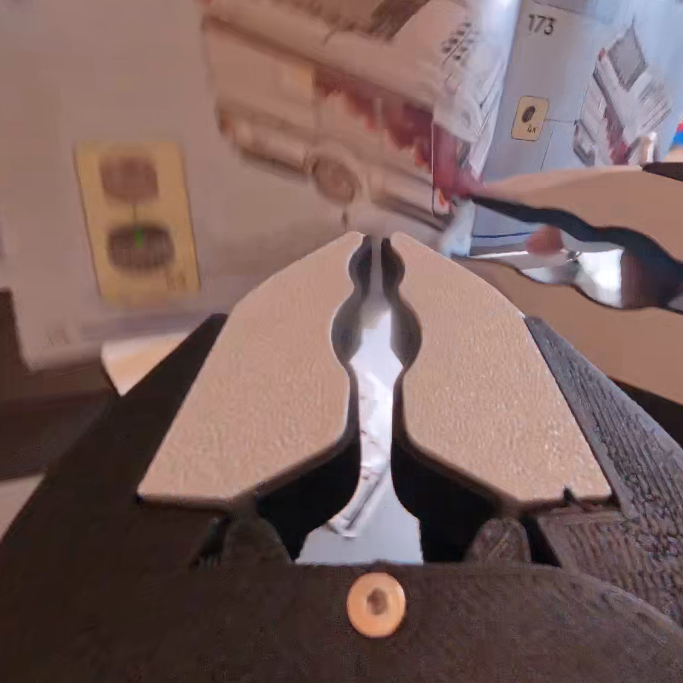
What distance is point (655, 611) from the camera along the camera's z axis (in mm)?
55

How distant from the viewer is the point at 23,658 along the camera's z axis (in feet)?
0.19

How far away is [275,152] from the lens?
0.14 m

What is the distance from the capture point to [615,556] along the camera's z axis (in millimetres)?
60

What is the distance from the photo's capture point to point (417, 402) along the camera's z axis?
79mm

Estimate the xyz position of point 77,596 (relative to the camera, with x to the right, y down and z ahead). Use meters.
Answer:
(-0.028, 0.027, 0.061)

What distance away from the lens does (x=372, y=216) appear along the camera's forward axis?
154mm

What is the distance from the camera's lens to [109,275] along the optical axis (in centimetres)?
13.8

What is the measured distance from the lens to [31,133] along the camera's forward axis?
0.385 feet

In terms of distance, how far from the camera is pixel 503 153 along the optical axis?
195 millimetres

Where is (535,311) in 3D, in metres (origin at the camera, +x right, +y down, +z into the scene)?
(0.064, -0.012, 0.154)

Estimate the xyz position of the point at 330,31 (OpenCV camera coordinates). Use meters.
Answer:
(-0.003, -0.088, 0.124)
